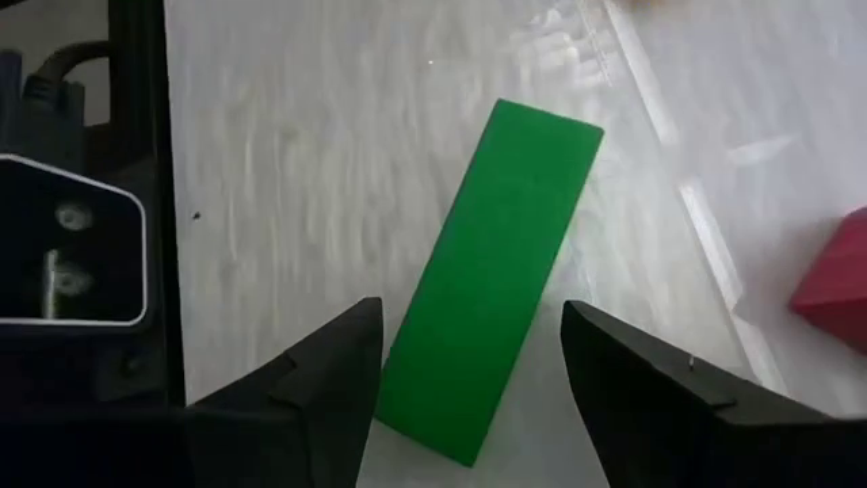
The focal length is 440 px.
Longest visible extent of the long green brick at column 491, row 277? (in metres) 0.091 meters
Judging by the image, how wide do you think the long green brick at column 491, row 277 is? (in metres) 0.029 meters
